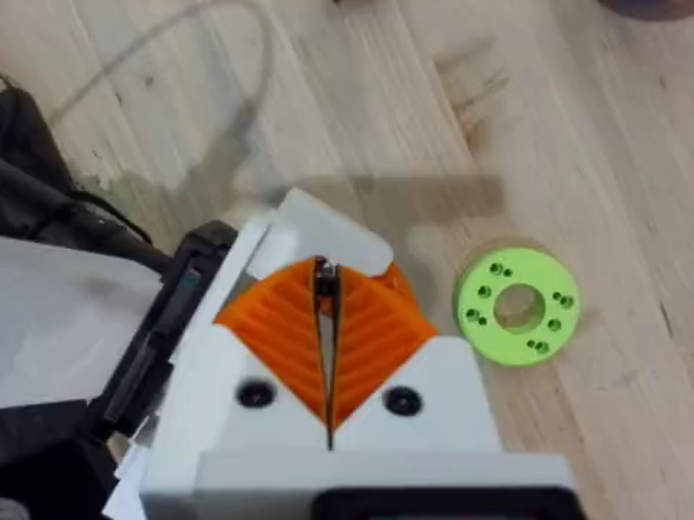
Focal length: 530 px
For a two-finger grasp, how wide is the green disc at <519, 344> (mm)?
Roughly 91 millimetres.
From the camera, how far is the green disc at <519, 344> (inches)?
15.7 inches from the camera.
